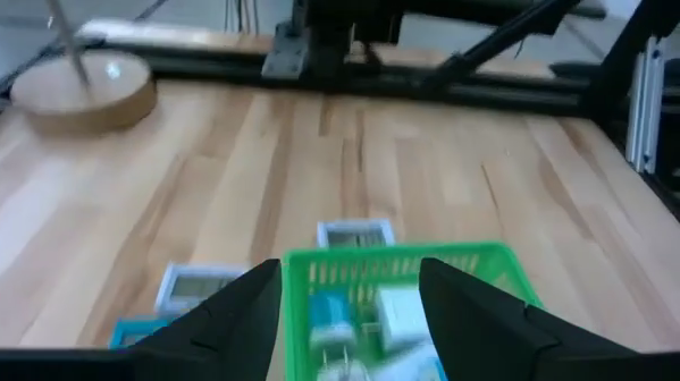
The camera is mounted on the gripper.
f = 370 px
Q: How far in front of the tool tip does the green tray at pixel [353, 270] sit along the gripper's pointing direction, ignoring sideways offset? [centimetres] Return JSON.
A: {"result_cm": 12}
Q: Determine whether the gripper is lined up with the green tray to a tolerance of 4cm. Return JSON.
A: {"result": false}
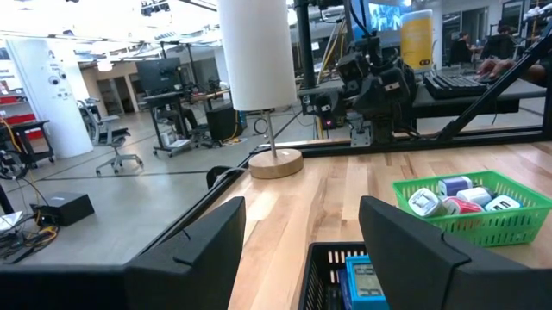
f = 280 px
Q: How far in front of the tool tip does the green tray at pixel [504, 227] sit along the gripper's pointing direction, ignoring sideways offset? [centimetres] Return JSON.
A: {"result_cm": 18}
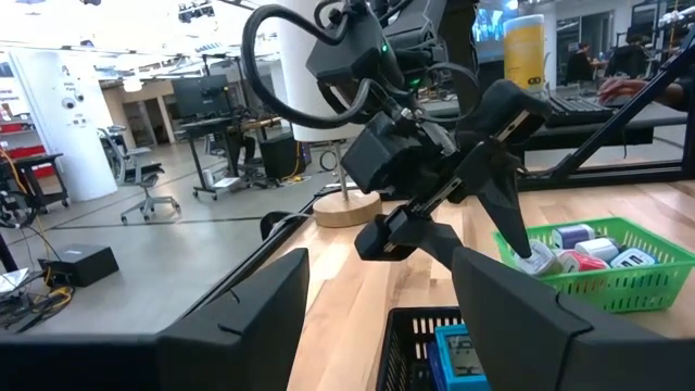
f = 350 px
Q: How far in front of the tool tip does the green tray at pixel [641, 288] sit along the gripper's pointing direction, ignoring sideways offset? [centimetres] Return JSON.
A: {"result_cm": 18}
